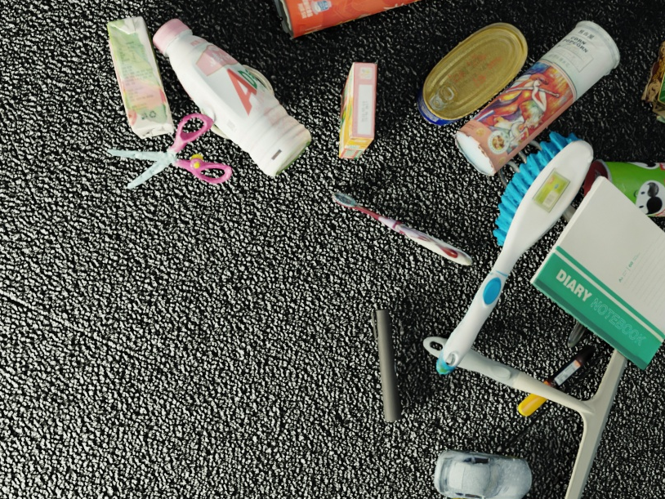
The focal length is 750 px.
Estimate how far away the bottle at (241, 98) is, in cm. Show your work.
Edge pixels: (168, 20), (289, 165)
Actual span across the line of sight ~ 20.7 cm
Span in the image = sqrt((289 - 168)**2 + (165 - 20)**2) = 189 px
Depth = focal length * actual span / span in the image = 750 * 20.7 / 189 = 82.1 cm
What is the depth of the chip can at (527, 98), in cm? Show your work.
Edge pixels: (467, 160), (608, 34)
Actual span across the line of sight ~ 22.8 cm
Span in the image = sqrt((608 - 467)**2 + (160 - 34)**2) = 189 px
Depth = focal length * actual span / span in the image = 750 * 22.8 / 189 = 90.5 cm
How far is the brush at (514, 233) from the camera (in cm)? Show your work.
Edge pixels: (590, 145), (436, 370)
Actual span across the line of sight ~ 31.8 cm
Span in the image = sqrt((590 - 436)**2 + (370 - 145)**2) = 273 px
Depth = focal length * actual span / span in the image = 750 * 31.8 / 273 = 87.4 cm
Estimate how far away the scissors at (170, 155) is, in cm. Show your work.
Edge pixels: (116, 156), (208, 116)
Actual span across the line of sight ~ 11.1 cm
Span in the image = sqrt((208 - 116)**2 + (156 - 116)**2) = 100 px
Depth = focal length * actual span / span in the image = 750 * 11.1 / 100 = 83.2 cm
